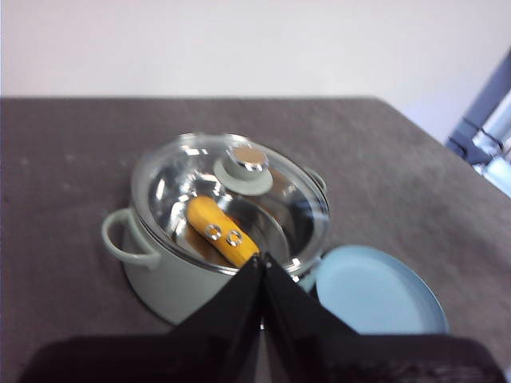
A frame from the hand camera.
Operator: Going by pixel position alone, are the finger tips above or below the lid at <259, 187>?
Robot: below
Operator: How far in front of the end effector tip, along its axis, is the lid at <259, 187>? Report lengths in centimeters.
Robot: 26.4
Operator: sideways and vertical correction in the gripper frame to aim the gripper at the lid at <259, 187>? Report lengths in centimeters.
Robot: left: 0.2 and down: 6.5
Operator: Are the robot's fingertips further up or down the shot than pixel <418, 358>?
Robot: up
